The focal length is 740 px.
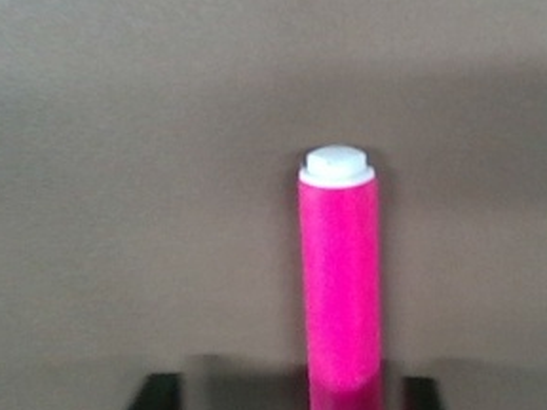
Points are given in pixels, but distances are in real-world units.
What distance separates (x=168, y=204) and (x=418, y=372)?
67 mm

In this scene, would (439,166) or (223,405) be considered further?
(223,405)

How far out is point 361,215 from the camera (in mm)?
143

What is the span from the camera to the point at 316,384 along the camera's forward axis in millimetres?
157

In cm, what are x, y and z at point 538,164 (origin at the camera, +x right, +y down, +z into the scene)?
(5.5, -0.8, 14.9)

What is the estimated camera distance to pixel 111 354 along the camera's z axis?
17.4 cm

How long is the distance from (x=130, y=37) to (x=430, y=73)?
6.2 centimetres

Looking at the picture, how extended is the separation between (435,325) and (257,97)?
6.3 cm

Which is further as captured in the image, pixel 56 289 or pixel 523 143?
pixel 56 289

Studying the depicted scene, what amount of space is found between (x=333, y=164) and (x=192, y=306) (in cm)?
4.8

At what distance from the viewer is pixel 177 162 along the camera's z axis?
0.159m

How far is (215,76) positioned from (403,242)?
0.053 metres

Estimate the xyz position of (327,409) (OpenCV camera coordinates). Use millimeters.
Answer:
(12, 42, 156)

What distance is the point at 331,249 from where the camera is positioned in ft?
0.475

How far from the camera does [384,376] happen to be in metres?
0.167

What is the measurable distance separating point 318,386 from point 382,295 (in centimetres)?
2.4

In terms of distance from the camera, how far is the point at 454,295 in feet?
0.523

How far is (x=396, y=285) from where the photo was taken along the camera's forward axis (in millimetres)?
160

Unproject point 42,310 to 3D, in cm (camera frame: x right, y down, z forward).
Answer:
(-5.1, 2.3, 17.3)

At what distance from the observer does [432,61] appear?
0.478ft
